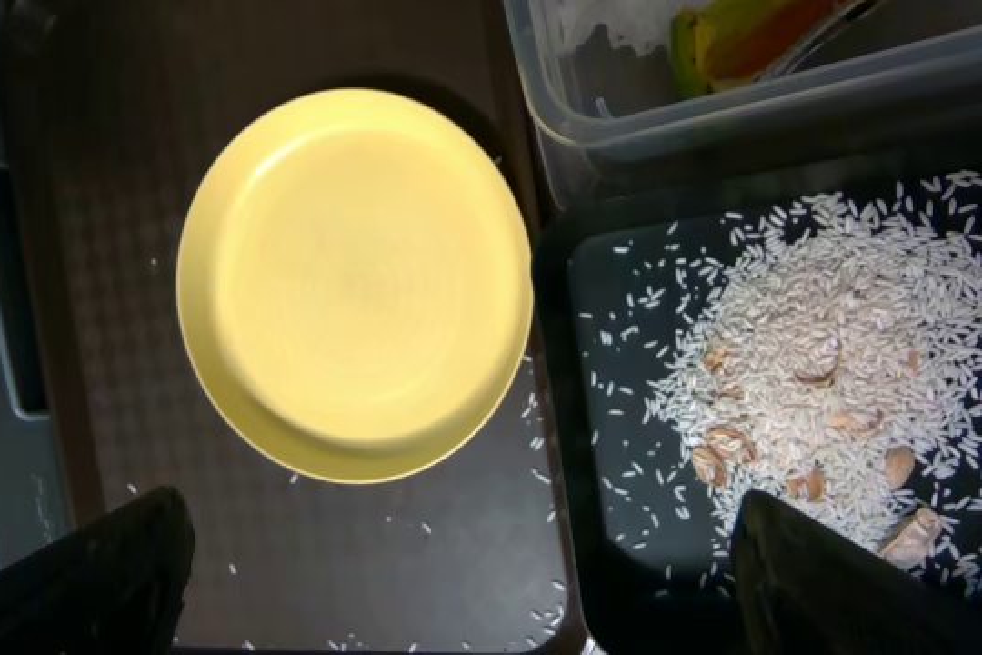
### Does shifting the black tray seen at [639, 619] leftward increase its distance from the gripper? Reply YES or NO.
NO.

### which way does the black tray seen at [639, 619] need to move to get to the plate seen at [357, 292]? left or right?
Left.

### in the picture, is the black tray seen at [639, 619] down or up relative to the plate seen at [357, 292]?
Down.

